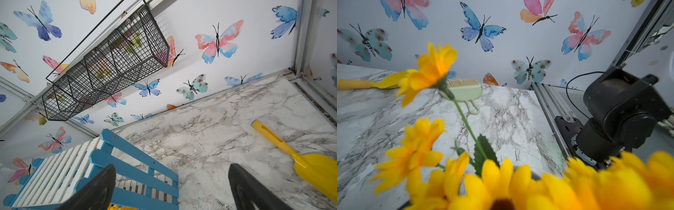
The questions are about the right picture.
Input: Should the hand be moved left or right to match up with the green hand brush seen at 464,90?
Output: Left
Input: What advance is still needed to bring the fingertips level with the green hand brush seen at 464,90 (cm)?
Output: 25.8 cm
